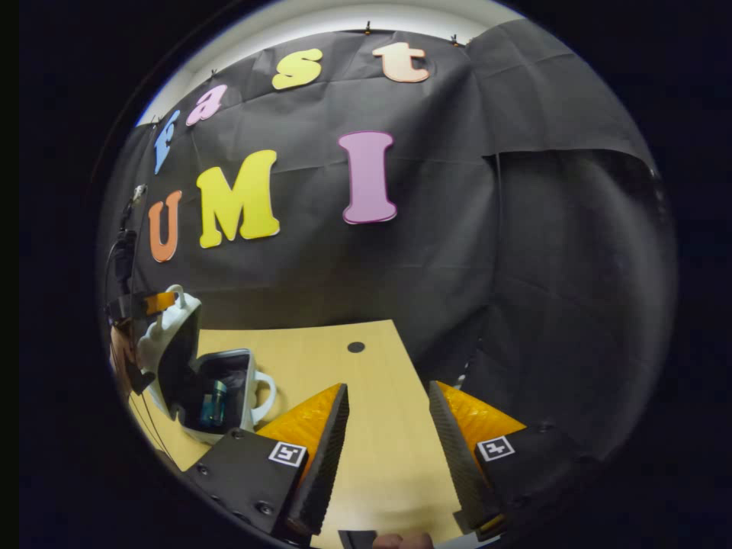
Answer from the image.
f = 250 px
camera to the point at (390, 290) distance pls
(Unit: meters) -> 0.875 m.
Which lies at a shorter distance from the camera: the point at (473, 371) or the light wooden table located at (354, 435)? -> The light wooden table located at (354, 435).
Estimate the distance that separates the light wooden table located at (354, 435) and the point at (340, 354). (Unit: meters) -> 0.320 m.
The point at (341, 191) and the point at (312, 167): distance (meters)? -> 0.138 m.
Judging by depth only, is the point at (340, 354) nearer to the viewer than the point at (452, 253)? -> Yes.
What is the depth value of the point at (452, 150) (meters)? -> 0.755 m.
